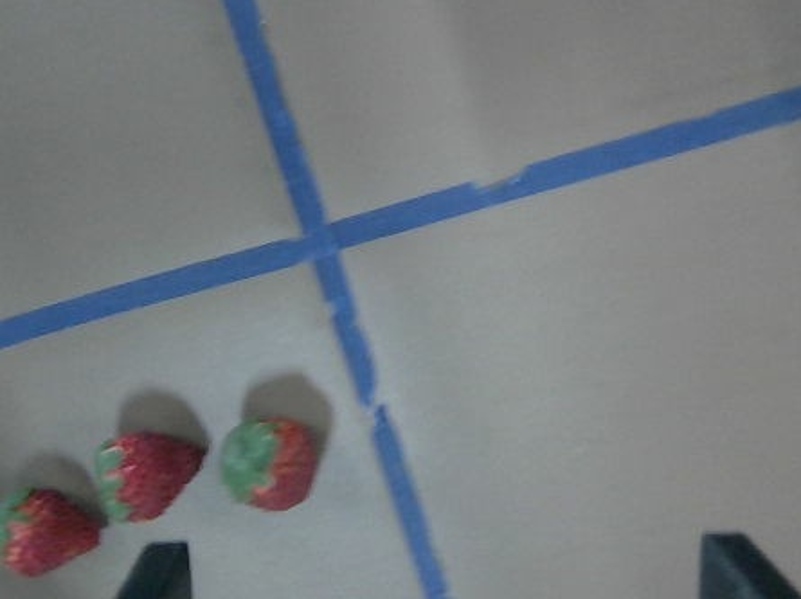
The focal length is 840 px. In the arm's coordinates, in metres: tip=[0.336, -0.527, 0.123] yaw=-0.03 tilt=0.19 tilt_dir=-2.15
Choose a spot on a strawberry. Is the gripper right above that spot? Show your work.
Strawberry: at (40, 531)
Spot straight below the gripper: (452, 328)
Error right in the image ~ -0.147 m
Error up in the image ~ -0.073 m
Image right, in the arm's axes = (cos(yaw), sin(yaw)) = (cos(-0.03), sin(-0.03)) = (1.000, -0.030)
Image up, in the arm's axes = (-sin(yaw), cos(yaw)) = (0.030, 1.000)
Move = error right * image right + error up * image up = -0.147 * (1.000, -0.030) + (-0.073) * (0.030, 1.000) = (-0.149, -0.069) m
Target = tip + move = (0.336, -0.527) + (-0.149, -0.069) = (0.187, -0.596) m
Length of the move = sqrt((-0.149)**2 + (-0.069)**2) = 0.164 m
Lined up (within 0.02 m)? 0.164 >= 0.02, so no
